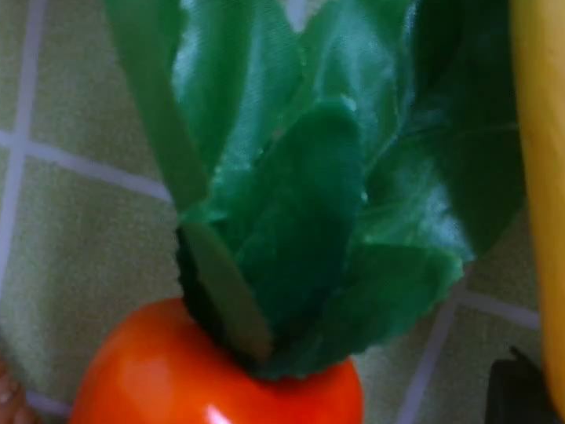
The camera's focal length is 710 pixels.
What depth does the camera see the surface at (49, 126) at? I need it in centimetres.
12.7
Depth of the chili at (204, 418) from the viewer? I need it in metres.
0.086
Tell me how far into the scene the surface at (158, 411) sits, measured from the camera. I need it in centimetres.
8.7
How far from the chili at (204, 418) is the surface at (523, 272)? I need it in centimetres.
5.5
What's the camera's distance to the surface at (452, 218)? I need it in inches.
3.4
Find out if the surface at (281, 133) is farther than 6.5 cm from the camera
Yes
